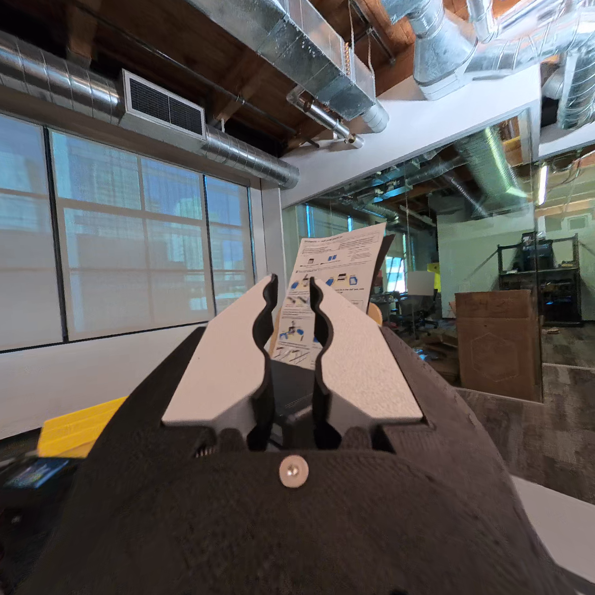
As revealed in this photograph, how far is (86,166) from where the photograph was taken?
8.386 feet

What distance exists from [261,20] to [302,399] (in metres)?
2.172

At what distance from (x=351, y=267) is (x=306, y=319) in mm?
181

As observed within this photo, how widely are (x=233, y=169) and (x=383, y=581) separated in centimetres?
424.5

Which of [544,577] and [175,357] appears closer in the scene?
[544,577]

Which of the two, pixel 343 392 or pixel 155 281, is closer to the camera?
pixel 343 392

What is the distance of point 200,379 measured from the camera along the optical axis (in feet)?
0.242

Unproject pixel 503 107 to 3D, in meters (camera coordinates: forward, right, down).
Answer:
(2.033, 1.677, -1.548)

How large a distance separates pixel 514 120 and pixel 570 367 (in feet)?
9.325

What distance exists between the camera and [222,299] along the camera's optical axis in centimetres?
359.4

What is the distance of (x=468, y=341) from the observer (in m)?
2.411

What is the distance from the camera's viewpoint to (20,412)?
209.7cm

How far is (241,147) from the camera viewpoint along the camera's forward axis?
9.666 ft

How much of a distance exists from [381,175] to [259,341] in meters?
4.129

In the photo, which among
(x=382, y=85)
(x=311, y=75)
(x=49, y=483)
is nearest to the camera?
(x=49, y=483)

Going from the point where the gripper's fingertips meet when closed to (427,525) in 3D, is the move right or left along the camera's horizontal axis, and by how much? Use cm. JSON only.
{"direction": "right", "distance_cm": 2.4}

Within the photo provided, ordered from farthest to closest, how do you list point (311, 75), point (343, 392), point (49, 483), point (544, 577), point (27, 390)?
point (27, 390) > point (311, 75) > point (49, 483) > point (343, 392) > point (544, 577)

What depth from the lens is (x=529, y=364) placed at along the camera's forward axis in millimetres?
2107

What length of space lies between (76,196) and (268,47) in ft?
7.441

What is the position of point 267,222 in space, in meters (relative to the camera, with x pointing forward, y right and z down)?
(3.993, -0.483, -1.192)

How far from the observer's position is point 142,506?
4.5 cm

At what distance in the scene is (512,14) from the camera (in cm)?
169.7

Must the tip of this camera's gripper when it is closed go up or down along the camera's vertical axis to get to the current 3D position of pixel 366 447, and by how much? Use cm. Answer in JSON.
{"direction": "down", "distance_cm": 4.8}

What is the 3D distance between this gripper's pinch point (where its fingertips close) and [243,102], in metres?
3.035

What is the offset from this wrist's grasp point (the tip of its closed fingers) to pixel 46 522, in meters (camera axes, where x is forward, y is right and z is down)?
(0.095, -0.248, 0.237)

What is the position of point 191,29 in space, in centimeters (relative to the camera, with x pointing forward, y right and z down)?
(218.6, -92.9, -234.9)
